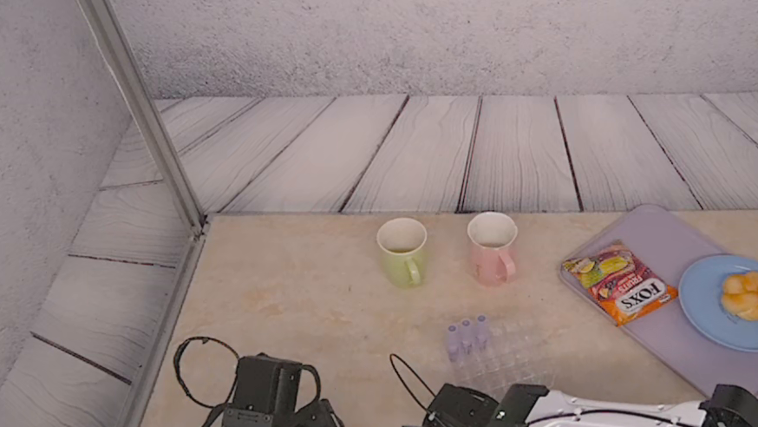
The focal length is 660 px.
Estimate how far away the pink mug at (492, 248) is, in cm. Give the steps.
Endpoints: (492, 210), (492, 287)
Actual size ≈ 12.8 cm
Size in the image = 287 − 210 = 77 px
Distance from the camera = focal length × actual size / size in the image = 660 × 12.8 / 77 = 109.7 cm
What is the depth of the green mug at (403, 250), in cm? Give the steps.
Endpoints: (403, 214), (403, 287)
Actual size ≈ 12.5 cm
Size in the image = 287 − 214 = 73 px
Distance from the camera = focal length × actual size / size in the image = 660 × 12.5 / 73 = 113.0 cm
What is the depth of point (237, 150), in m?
1.164
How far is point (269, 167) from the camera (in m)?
1.190
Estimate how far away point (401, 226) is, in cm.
108.4
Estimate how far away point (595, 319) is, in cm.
107.7
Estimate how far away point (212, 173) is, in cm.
120.1
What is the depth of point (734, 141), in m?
1.148
